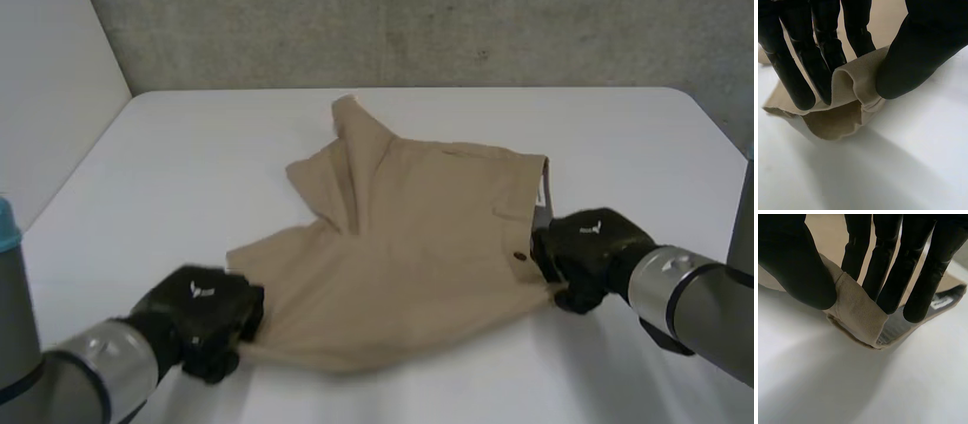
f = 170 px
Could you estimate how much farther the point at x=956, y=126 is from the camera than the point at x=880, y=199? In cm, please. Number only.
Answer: 3.1
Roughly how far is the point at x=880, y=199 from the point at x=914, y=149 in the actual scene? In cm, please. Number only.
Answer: 5.8
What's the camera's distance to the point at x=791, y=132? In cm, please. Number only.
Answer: 23.2
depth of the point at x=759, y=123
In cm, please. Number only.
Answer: 26.5
